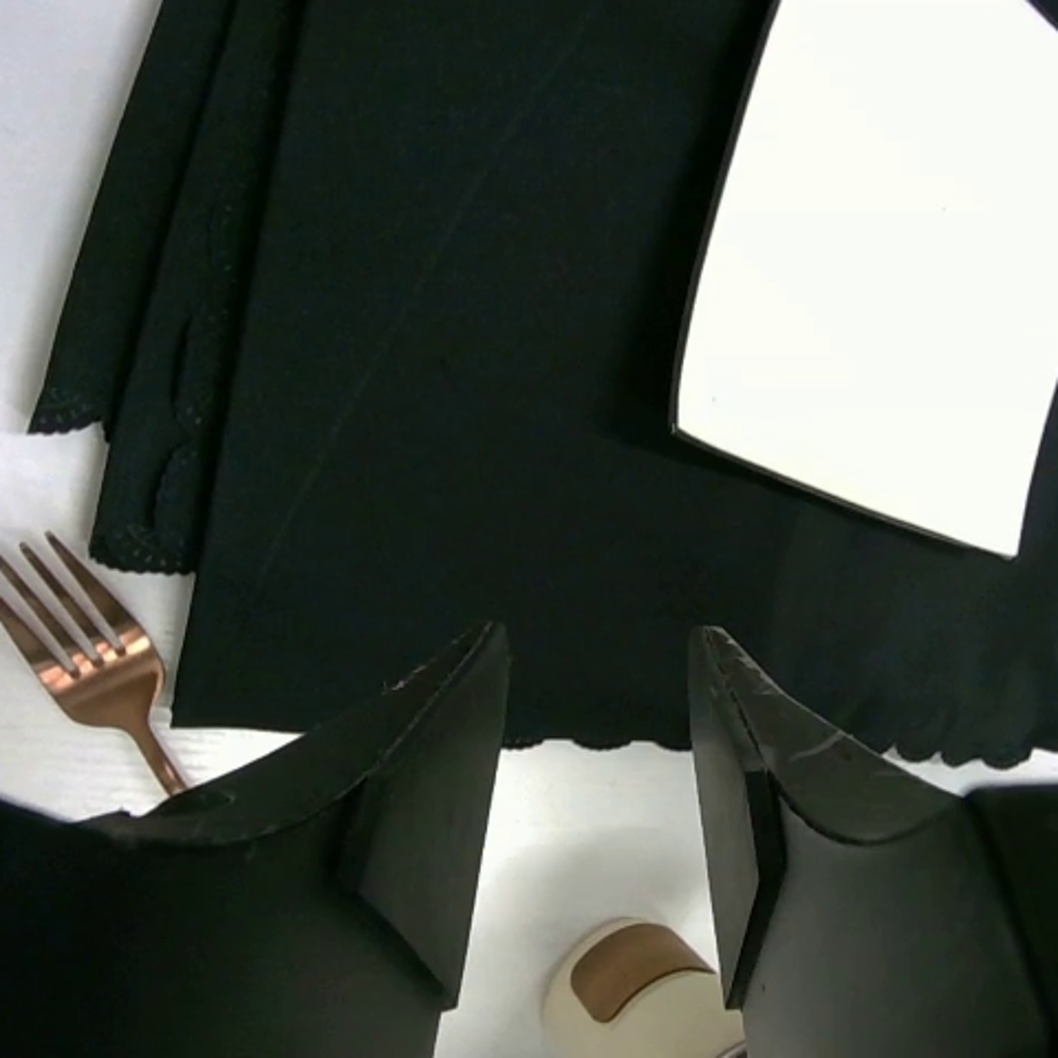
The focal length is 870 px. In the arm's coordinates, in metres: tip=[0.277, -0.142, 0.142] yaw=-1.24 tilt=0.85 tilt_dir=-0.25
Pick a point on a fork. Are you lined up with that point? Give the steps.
Fork: pixel (104, 684)
Going straight down, the gripper lands at: (389, 519)
Error right in the picture: about -0.079 m
Error up in the picture: about -0.039 m
Picture right, in the arm's axes = (cos(yaw), sin(yaw)) = (cos(-1.24), sin(-1.24)) = (0.325, -0.946)
Picture up, in the arm's axes = (-sin(yaw), cos(yaw)) = (0.946, 0.325)
Move = error right * picture right + error up * picture up = -0.079 * (0.325, -0.946) + (-0.039) * (0.946, 0.325) = (-0.063, 0.062) m
Target = tip + move = (0.277, -0.142) + (-0.063, 0.062) = (0.214, -0.080) m
Distance to move = sqrt((-0.063)^2 + 0.062^2) = 0.088 m
Lined up (within 0.02 m)? 0.088 >= 0.02, so no
